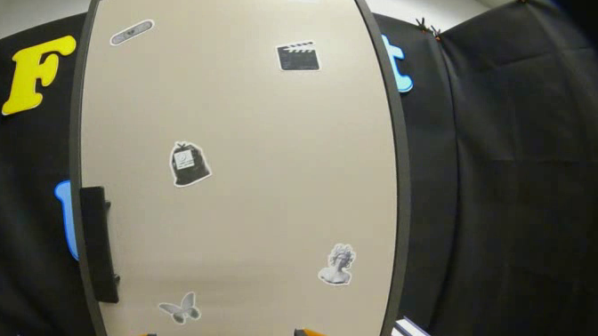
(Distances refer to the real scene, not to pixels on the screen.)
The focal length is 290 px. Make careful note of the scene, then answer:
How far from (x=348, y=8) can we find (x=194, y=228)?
0.365 metres

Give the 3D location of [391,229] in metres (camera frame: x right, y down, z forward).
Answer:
(0.106, 0.073, 0.308)

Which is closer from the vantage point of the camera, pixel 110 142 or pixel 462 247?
pixel 110 142

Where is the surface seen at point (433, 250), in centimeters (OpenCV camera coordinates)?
(52.7, 31.9, 98.2)

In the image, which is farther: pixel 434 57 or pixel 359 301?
pixel 434 57

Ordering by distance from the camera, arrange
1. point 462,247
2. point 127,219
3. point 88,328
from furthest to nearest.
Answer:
point 462,247 → point 88,328 → point 127,219

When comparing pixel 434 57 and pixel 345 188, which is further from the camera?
pixel 434 57

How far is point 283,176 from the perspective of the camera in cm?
29.5

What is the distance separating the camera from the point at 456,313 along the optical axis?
2.961 feet

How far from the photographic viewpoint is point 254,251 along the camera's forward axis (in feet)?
0.938

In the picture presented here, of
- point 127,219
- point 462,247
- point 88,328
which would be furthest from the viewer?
point 462,247

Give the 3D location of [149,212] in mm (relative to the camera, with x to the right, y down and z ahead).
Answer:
(-155, 51, 273)

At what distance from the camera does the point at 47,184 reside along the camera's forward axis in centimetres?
58.8

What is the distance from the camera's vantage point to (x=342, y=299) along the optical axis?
0.971ft

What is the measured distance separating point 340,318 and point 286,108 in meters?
0.274

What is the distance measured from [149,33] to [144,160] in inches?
7.37

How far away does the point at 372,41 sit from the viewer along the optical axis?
0.323 metres

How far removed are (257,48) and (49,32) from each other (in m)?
0.932

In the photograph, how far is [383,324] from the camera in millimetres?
301

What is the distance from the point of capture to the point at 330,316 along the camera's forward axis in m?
0.293

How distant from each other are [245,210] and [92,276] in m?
0.198

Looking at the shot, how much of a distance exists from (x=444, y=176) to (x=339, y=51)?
34.28 inches

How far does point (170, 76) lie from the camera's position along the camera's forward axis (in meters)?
0.288
